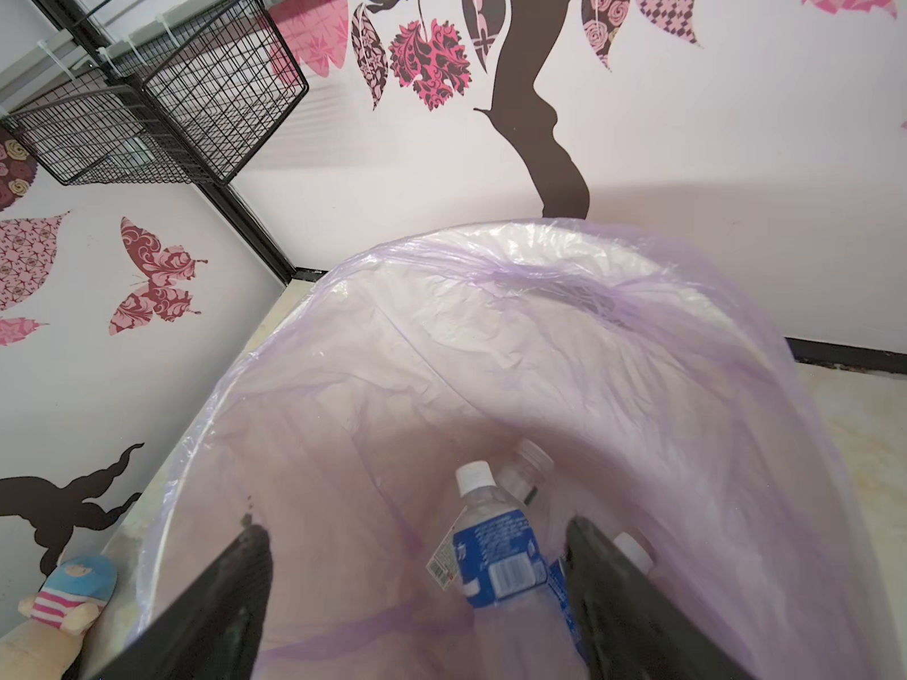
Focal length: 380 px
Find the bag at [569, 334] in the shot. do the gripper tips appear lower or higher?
Lower.

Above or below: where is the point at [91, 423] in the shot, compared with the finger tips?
Above.

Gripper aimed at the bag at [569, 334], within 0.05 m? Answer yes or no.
No.

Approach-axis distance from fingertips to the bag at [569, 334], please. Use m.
Roughly 0.16 m.

